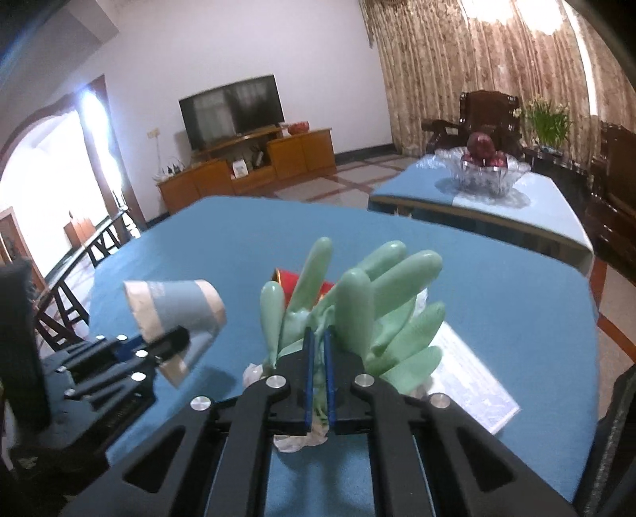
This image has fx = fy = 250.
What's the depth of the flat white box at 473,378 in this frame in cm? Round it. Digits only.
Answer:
15
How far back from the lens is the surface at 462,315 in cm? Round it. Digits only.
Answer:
23
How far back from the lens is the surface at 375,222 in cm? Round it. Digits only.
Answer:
44
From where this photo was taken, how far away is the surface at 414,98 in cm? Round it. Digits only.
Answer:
259
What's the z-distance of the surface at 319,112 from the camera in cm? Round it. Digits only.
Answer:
277
